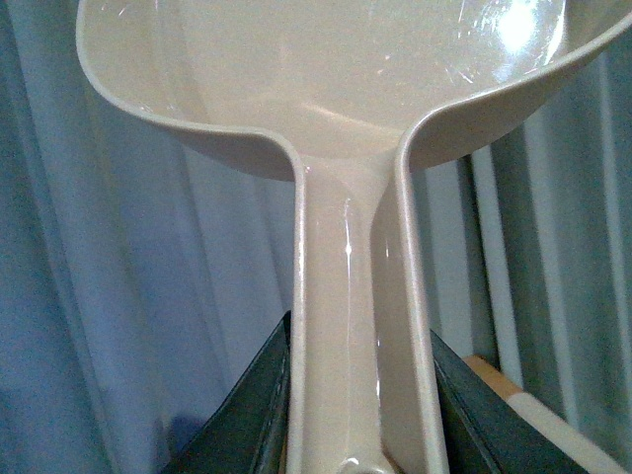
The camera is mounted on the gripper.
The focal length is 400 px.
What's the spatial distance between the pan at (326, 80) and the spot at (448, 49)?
approx. 5.5 cm

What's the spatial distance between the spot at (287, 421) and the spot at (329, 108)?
approx. 14.2 cm

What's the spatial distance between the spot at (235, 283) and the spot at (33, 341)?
approx. 30.8 cm

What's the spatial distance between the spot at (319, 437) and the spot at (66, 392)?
approx. 68.7 cm

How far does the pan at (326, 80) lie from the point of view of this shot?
approx. 18.2 cm

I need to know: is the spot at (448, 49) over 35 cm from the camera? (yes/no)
no

